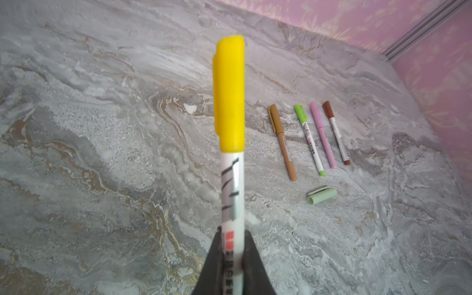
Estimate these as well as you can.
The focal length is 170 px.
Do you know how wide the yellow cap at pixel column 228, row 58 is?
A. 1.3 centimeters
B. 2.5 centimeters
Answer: A.
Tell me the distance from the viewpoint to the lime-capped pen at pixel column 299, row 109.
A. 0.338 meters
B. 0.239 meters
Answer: A.
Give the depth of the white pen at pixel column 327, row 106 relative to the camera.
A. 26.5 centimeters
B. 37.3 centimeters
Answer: B.
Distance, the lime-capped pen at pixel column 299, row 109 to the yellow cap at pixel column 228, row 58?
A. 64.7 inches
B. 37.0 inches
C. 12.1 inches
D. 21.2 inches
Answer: C.
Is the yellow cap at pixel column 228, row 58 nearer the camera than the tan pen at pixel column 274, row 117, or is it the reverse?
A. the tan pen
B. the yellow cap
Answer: B.
